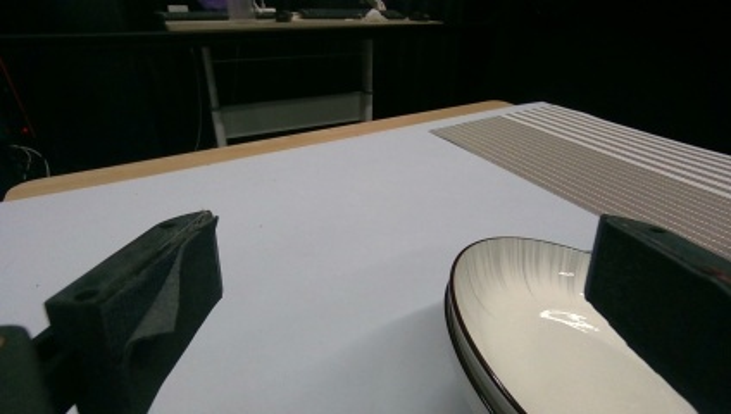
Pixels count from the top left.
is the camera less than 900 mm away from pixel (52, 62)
No.
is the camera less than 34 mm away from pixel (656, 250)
No.
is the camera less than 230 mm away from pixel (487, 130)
No.
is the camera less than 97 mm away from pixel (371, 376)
No.
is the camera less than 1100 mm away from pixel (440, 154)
Yes.
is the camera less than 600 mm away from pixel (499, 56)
No.
